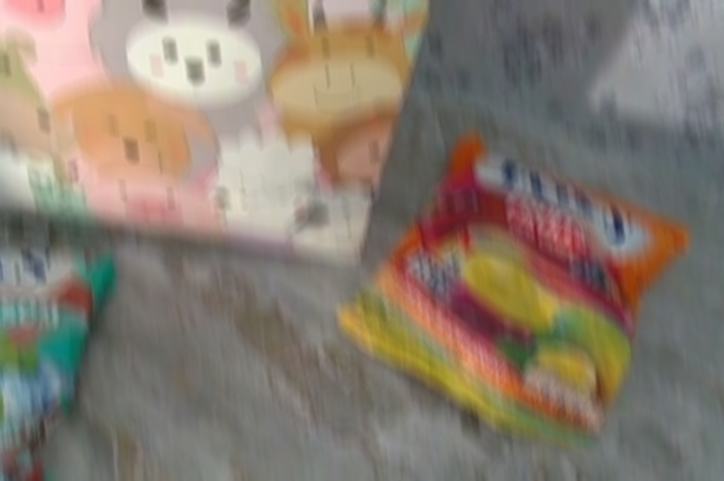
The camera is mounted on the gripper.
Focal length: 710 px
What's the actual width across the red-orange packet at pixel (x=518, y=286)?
Around 12.0 centimetres across.

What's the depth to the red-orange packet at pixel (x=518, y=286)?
It's 34.7 centimetres away.

